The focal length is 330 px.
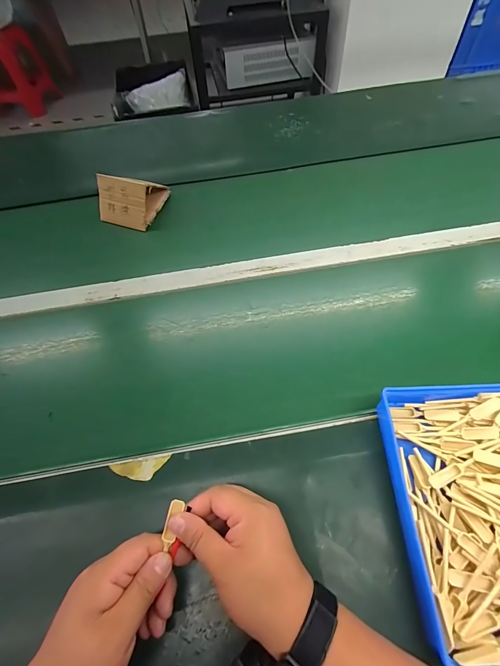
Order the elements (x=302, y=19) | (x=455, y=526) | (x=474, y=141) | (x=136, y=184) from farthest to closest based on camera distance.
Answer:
(x=302, y=19)
(x=474, y=141)
(x=136, y=184)
(x=455, y=526)

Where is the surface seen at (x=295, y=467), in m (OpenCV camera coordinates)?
(0.051, 0.152, 0.366)

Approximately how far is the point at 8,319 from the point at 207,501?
446 millimetres

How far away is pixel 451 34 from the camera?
1.71 metres

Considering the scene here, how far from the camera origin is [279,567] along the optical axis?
10.07 inches

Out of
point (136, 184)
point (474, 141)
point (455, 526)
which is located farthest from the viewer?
point (474, 141)

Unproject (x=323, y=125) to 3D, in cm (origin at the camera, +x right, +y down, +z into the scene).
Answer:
(17.6, -49.8, 78.2)

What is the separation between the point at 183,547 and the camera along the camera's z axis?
29.2 cm

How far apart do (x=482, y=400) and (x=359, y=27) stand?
2.08 meters

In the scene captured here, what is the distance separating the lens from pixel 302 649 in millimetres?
232

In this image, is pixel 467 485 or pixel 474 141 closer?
pixel 467 485

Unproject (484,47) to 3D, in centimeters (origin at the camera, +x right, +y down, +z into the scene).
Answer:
(127.2, -155.1, 176.7)

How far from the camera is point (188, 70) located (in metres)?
2.15

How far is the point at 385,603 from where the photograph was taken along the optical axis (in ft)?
1.00

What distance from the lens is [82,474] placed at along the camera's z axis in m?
0.38

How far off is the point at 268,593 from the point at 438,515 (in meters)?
0.19

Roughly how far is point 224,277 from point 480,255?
3.020 feet

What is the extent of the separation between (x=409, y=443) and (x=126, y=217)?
59.3 cm

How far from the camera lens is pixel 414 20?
166.3cm

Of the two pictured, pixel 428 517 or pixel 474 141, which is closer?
pixel 428 517

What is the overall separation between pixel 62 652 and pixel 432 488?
13.49 inches

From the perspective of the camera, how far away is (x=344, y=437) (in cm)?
38.2

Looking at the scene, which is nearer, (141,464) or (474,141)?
(141,464)
